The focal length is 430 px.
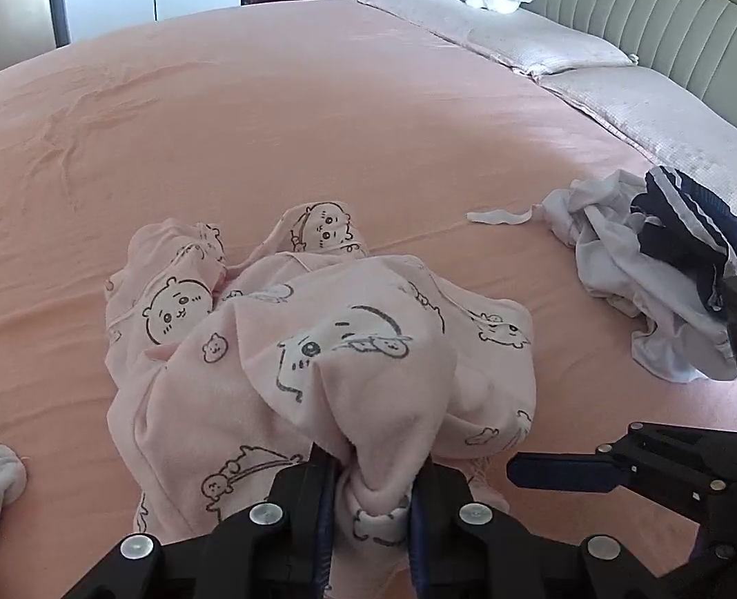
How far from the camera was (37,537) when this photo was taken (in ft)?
0.508

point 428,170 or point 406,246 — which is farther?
point 428,170

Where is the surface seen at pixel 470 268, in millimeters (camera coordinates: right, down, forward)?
(82, -26, 336)

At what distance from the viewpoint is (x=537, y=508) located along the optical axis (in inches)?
8.19

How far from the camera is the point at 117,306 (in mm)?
226

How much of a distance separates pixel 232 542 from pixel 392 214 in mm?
326

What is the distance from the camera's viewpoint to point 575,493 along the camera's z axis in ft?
0.704

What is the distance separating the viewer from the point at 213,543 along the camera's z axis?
0.066 metres

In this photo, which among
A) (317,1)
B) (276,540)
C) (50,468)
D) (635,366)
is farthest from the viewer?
(317,1)

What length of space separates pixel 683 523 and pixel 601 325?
0.173 metres

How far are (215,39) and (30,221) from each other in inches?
23.38

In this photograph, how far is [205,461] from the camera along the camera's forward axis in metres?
0.121

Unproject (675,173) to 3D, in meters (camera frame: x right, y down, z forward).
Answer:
(0.231, -0.099, 0.252)

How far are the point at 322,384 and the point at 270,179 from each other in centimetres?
32.6

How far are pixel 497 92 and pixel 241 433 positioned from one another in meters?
0.693

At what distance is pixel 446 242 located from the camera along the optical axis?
1.158 ft

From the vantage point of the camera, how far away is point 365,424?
0.310 feet

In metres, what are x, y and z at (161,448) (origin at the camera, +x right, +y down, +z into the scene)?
(-0.069, 0.049, 0.123)

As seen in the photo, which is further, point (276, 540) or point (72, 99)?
point (72, 99)

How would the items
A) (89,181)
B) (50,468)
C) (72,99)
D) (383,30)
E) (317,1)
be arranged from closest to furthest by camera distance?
1. (50,468)
2. (89,181)
3. (72,99)
4. (383,30)
5. (317,1)

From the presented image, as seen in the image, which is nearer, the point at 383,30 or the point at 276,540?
the point at 276,540

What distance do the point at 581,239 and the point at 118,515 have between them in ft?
1.298

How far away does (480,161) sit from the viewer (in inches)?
18.04
